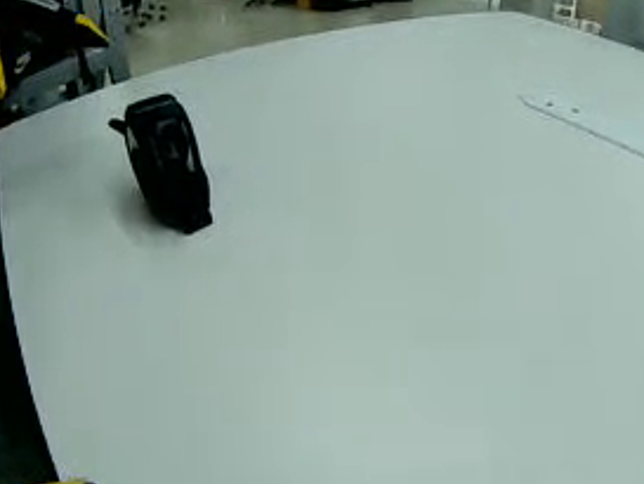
From the camera's point of view, is the spot at [199, 22] or the spot at [607, 456] farther away?
the spot at [199, 22]

Give the depth of the spot at [171, 428] relative to the camera.
23.0 centimetres

From the camera's point of view, is the spot at [534, 352] more than 50 centimetres away? (yes/no)
no

